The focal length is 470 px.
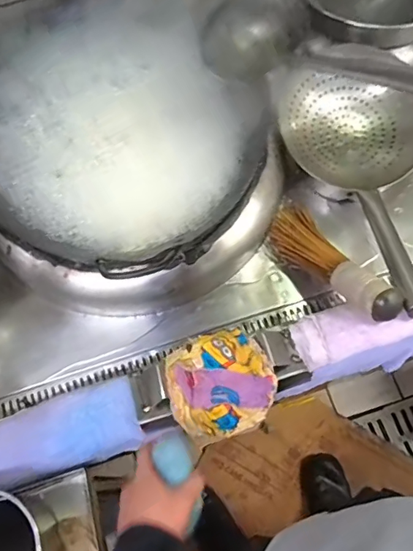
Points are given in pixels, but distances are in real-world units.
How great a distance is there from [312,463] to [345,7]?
1128 mm

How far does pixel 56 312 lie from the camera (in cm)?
81.5

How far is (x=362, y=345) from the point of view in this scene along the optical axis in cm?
62.4

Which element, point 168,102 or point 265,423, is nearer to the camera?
point 168,102

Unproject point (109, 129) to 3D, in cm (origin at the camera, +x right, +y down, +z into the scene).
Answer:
(-15.1, -22.7, 74.2)

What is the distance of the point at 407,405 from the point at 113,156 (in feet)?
3.941

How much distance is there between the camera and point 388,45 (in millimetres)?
846

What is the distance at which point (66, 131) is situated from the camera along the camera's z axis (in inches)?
27.35

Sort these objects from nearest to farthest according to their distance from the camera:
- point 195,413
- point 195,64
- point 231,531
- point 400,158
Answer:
point 195,413 < point 195,64 < point 400,158 < point 231,531

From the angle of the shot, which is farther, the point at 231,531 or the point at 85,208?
the point at 231,531

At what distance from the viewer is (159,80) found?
710mm

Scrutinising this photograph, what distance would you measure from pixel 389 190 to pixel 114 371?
571 millimetres

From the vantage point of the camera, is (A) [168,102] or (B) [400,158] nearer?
(A) [168,102]

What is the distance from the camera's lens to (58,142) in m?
0.687

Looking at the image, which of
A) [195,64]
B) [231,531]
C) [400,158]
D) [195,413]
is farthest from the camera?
[231,531]

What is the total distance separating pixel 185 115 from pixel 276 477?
3.488 ft

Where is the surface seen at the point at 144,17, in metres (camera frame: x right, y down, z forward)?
(-0.089, -0.374, 0.689)

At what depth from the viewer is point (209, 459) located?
136.8cm

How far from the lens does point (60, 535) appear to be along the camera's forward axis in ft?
2.148

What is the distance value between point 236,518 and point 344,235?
91.6 cm

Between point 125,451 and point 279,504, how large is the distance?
81.5 cm

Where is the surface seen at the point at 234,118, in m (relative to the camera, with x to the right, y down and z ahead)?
(0.043, -0.239, 0.718)

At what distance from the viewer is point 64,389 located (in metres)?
0.748
